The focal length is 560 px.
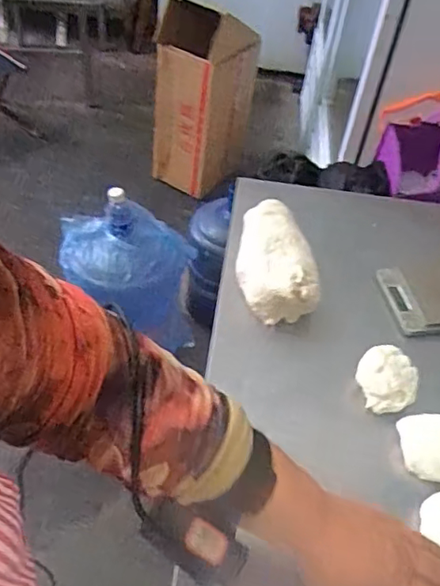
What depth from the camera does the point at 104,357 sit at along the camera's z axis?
34.1 cm

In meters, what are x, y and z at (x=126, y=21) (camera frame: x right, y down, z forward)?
(-0.433, -1.252, 2.558)

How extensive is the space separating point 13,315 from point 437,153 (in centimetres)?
97.1

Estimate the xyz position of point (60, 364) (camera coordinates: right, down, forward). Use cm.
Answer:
(-8.9, 4.0, 31.0)

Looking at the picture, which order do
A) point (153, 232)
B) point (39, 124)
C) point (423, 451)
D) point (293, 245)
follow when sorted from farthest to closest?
point (39, 124) → point (153, 232) → point (293, 245) → point (423, 451)

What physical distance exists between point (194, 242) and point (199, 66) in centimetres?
64.2

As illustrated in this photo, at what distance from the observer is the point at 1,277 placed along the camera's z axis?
0.880ft

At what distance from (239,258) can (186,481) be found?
0.367 metres

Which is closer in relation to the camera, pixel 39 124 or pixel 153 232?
pixel 153 232

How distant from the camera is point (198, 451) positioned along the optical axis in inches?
14.26

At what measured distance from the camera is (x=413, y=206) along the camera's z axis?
2.797 ft

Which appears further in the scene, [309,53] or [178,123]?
[309,53]

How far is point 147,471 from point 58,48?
2.263 metres

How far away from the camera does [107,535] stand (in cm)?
124.6

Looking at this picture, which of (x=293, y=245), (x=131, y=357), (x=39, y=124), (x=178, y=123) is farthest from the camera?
(x=39, y=124)

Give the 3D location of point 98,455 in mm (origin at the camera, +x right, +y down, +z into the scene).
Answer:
(-80, 107, 365)

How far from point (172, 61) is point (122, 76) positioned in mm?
760

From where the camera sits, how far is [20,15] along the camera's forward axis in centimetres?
218.7

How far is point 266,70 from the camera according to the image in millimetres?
2769

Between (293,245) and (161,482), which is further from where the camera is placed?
(293,245)

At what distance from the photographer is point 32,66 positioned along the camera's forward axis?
86.20 inches

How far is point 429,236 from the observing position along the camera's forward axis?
812 mm

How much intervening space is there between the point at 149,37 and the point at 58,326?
8.503 feet
